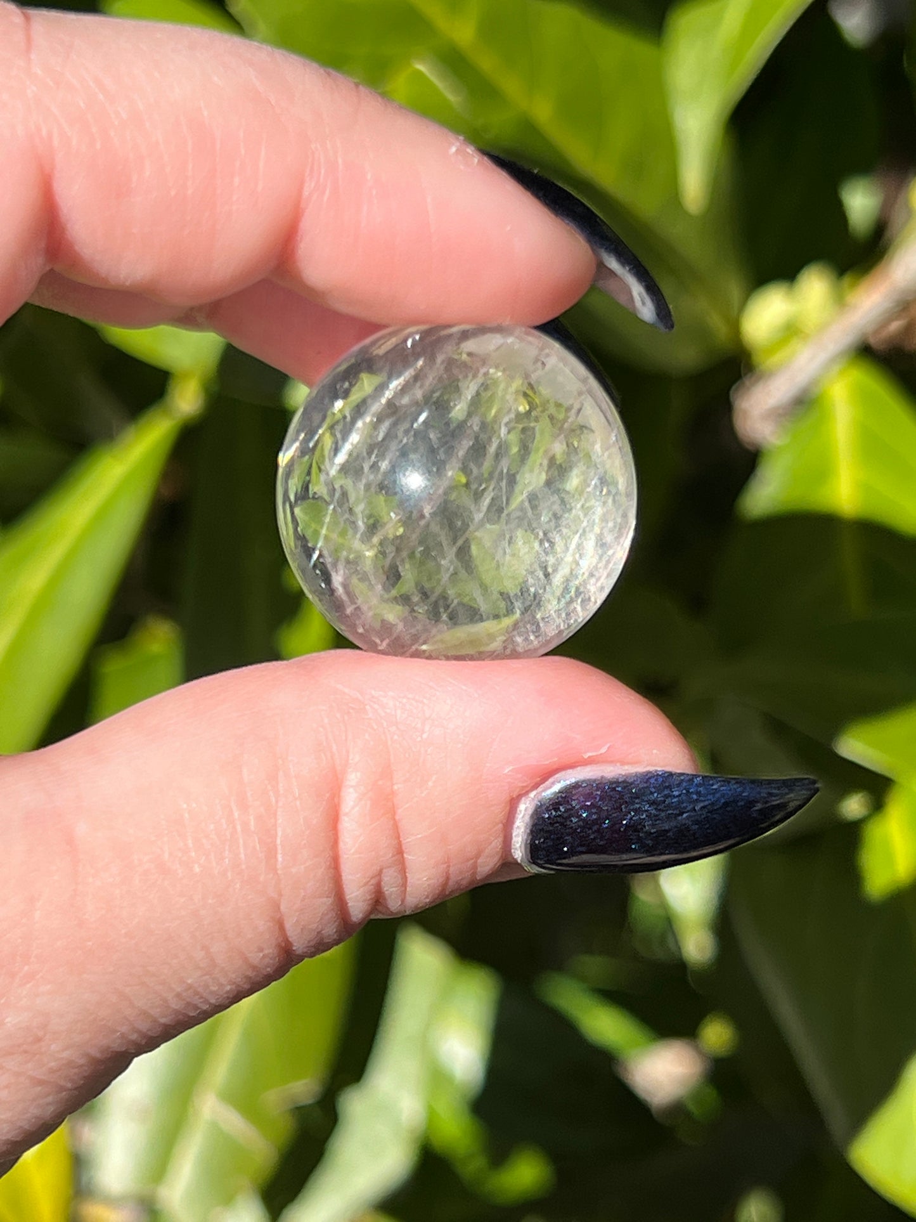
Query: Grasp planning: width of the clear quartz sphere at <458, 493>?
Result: I'd put it at 2.6 cm.
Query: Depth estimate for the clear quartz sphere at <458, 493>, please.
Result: About 12.4 cm from the camera.
